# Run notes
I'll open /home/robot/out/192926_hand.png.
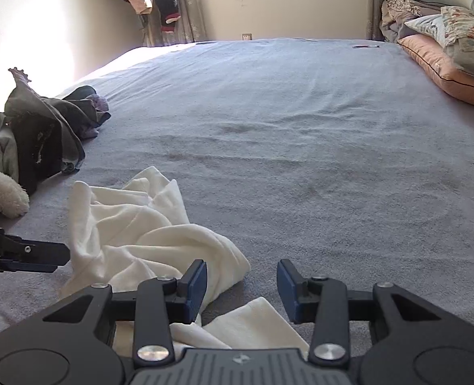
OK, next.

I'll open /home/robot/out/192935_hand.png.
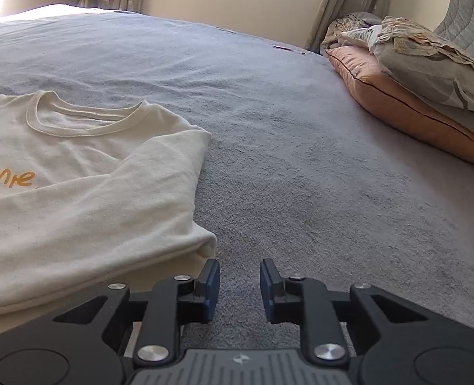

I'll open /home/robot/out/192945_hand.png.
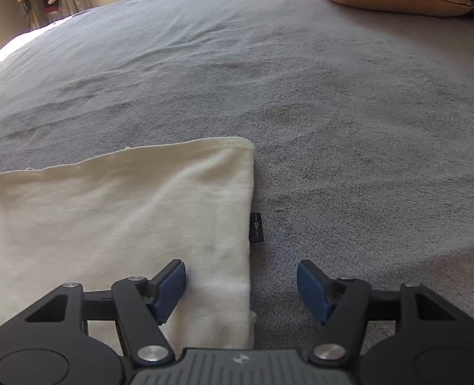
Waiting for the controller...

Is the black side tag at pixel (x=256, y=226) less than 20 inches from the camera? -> Yes
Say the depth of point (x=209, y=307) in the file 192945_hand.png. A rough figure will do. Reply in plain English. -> Its depth is about 5 inches.
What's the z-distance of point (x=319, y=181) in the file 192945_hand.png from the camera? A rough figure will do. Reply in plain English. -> Around 8 inches.
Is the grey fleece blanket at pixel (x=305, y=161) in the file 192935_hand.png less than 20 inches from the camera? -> Yes
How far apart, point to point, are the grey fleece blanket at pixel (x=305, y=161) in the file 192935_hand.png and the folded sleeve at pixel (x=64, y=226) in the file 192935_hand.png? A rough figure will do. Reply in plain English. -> Roughly 10 inches.
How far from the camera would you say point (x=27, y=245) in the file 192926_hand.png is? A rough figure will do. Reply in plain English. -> About 7 inches.
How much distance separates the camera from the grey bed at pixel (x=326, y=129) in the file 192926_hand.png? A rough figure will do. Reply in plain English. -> That's 21 inches.
